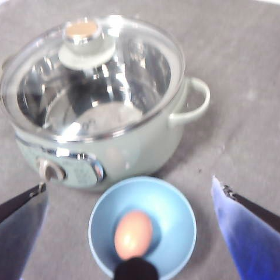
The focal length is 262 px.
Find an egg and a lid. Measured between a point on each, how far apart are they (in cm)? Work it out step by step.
Egg: pixel (133, 234), depth ~ 30.7 cm
Lid: pixel (94, 78), depth ~ 44.9 cm
Gap in the image plane ~ 22.4 cm
Depth gap = 44.9 - 30.7 = 14.2 cm
Distance = sqrt(gap in the image plane**2 + depth gap**2) = sqrt(22.4**2 + 14.2**2) = 26.5 cm
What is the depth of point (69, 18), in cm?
70.4
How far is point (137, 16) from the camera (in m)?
0.68
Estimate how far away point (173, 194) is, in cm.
32.1
